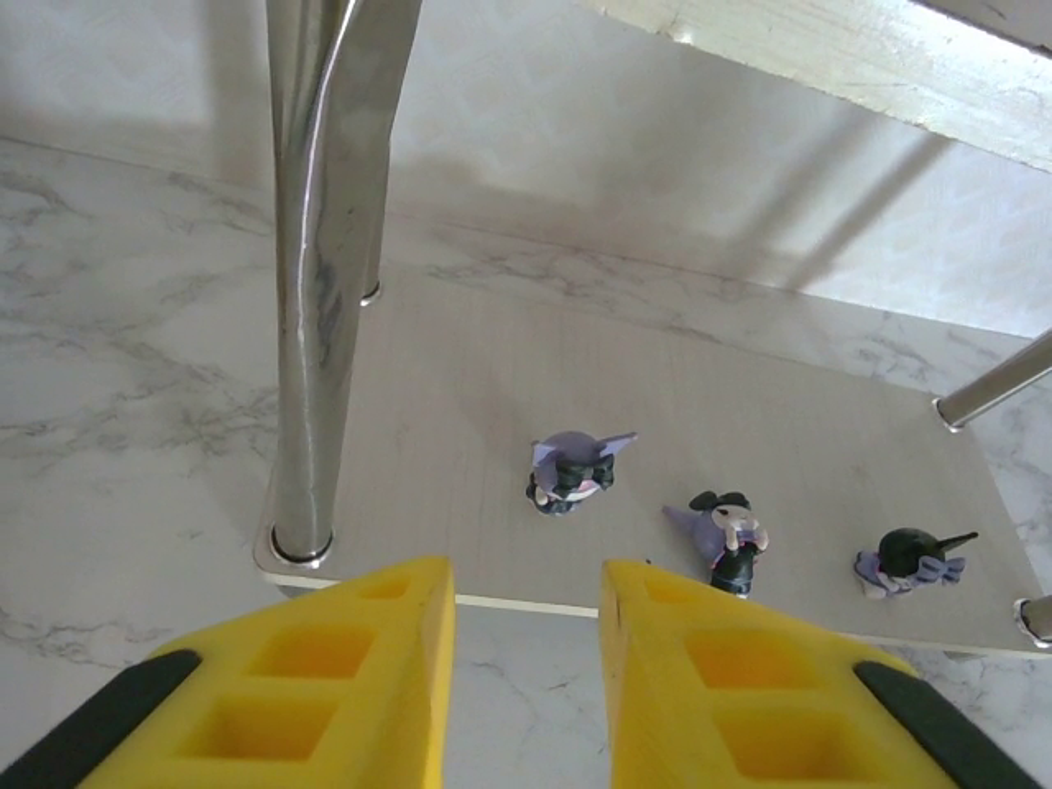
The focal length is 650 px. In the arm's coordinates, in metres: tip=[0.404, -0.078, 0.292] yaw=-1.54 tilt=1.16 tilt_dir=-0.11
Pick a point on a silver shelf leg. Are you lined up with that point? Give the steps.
Silver shelf leg: at (337, 50)
Where the gripper would land if lowered straight down: (347, 765)
Gap right in the picture ≈ -0.044 m
Gap up in the picture ≈ 0.067 m
Picture right, in the arm's axes = (cos(yaw), sin(yaw)) = (cos(-1.54), sin(-1.54)) = (0.031, -1.000)
Picture up, in the arm's axes = (-sin(yaw), cos(yaw)) = (1.000, 0.031)
Move = gap right × picture right + gap up × picture up = -0.044 × (0.031, -1.000) + 0.067 × (1.000, 0.031) = (0.066, 0.046) m
New position = tip + move = (0.404, -0.078) + (0.066, 0.046) = (0.470, -0.032) m
Distance to move = √(0.066² + 0.046²) = 0.080 m
Lined up (within 0.02 m)? 0.080 ≥ 0.02, so no
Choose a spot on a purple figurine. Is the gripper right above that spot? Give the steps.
Purple figurine: at (571, 461)
Where the gripper would land if lowered straight down: (347, 765)
Gap right in the picture ≈ 0.072 m
Gap up in the picture ≈ 0.120 m
Picture right, in the arm's axes = (cos(yaw), sin(yaw)) = (cos(-1.54), sin(-1.54)) = (0.031, -1.000)
Picture up, in the arm's axes = (-sin(yaw), cos(yaw)) = (1.000, 0.031)
Move = gap right × picture right + gap up × picture up = 0.072 × (0.031, -1.000) + 0.120 × (1.000, 0.031) = (0.122, -0.068) m
New position = tip + move = (0.404, -0.078) + (0.122, -0.068) = (0.526, -0.146) m
Distance to move = √(0.122² + (-0.068)²) = 0.140 m
Lined up (within 0.02 m)? 0.140 ≥ 0.02, so no
